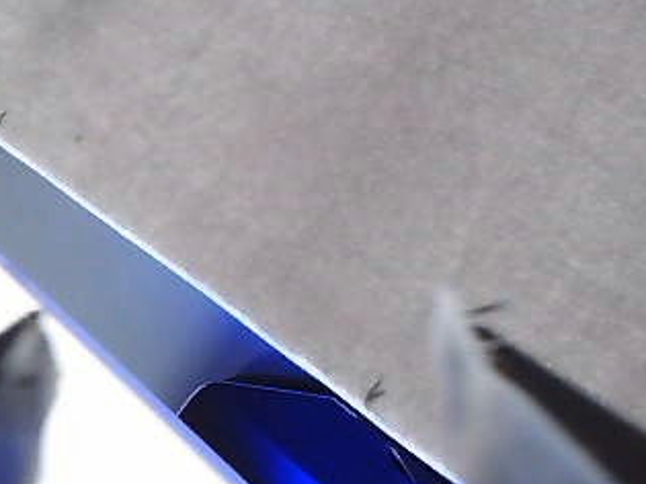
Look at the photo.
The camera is 32.4 centimetres above the tabletop.
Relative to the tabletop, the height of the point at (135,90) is 0.0 centimetres.
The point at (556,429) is 22.7 centimetres above the tabletop.
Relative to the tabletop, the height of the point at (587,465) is 23.2 centimetres.
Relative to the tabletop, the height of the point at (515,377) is 22.0 centimetres.
